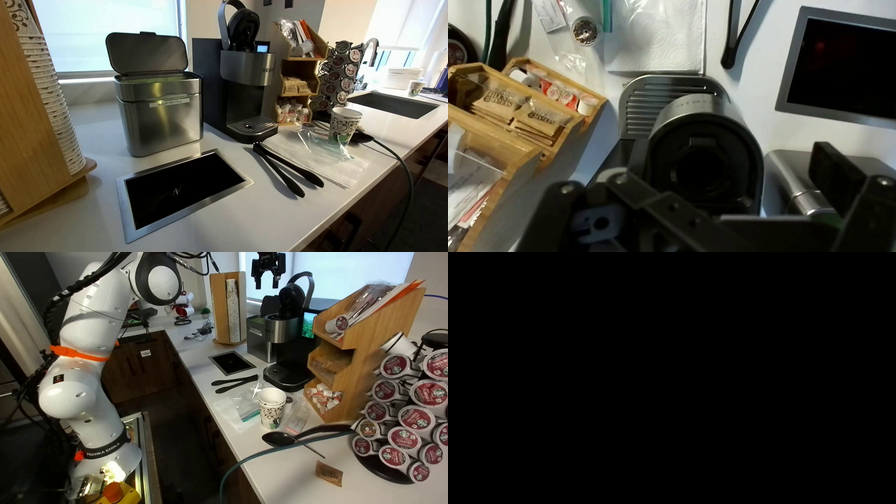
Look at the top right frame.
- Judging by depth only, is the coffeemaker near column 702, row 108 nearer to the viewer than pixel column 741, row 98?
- Yes
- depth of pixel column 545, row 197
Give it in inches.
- I'd estimate 4.1 in.
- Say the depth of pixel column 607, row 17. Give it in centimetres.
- Around 49.8 cm.
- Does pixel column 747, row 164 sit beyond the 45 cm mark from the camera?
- No
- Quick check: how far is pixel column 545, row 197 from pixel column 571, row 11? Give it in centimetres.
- I get 47.7 cm.
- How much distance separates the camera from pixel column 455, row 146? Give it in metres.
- Around 0.265 m.
